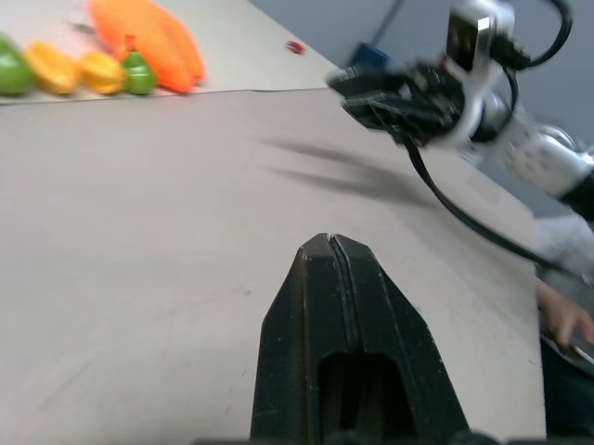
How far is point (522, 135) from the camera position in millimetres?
328

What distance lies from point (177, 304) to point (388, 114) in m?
0.230

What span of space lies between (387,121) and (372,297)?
280 mm

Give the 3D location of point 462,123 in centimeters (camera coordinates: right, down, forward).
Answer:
(14.0, -8.7, 30.9)

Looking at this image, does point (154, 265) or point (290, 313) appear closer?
point (290, 313)

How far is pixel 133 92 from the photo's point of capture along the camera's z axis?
31.0 cm

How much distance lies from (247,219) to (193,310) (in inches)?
3.27

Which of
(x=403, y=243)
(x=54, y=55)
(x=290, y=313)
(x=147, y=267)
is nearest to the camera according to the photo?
(x=290, y=313)

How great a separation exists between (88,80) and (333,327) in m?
0.309

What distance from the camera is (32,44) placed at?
0.835ft

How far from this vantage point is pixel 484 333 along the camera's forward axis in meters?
0.297

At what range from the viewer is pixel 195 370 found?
0.169 m

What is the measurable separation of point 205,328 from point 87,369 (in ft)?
0.180

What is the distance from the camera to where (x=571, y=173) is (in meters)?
0.328

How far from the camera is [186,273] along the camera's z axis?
0.666 feet

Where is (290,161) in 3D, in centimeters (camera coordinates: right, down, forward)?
(-0.6, -6.1, 34.6)

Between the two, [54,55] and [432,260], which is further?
[432,260]

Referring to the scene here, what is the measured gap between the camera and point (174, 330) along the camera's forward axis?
0.178 metres

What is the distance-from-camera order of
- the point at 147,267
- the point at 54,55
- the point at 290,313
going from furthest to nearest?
the point at 54,55 > the point at 147,267 > the point at 290,313

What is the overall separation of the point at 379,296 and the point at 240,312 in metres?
0.145

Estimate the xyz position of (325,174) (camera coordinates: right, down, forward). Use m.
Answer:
(0.027, -0.050, 0.358)

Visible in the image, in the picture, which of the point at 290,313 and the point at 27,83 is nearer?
the point at 290,313

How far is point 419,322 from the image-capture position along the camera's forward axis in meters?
0.065
